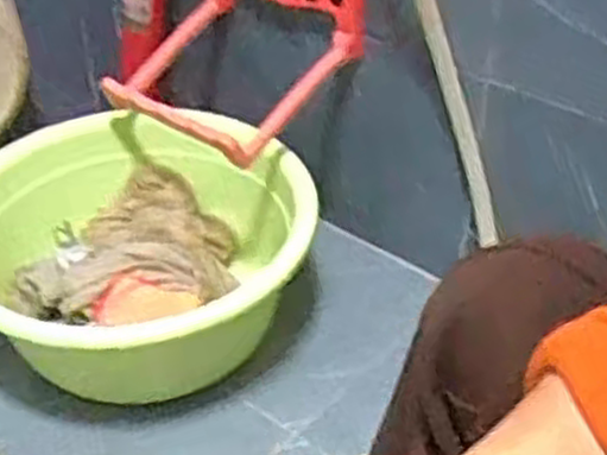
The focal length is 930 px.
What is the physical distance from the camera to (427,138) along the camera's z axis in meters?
1.125

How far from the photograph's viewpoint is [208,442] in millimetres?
954

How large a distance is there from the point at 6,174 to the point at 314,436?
46.0 cm

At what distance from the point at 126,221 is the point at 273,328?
0.246 meters

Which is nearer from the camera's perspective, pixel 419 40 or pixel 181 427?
pixel 181 427

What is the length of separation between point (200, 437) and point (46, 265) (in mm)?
258

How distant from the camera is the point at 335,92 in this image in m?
1.072

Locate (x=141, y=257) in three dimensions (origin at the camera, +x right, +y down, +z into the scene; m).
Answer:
(-0.172, 0.032, 0.989)

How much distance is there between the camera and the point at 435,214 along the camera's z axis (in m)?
1.149

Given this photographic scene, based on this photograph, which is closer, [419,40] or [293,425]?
[293,425]

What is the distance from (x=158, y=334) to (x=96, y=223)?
32.8cm

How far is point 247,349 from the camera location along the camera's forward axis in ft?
3.344

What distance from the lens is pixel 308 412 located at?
99.5cm

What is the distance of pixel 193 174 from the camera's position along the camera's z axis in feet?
3.771

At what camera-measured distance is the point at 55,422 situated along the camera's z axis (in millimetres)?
975

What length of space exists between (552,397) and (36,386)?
2.562 ft

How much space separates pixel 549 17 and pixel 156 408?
0.565m

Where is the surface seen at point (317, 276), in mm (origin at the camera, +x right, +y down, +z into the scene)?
(16, 58, 1103)

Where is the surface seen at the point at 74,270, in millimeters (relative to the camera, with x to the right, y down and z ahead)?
(-247, 46, 995)

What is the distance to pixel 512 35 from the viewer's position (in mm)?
962
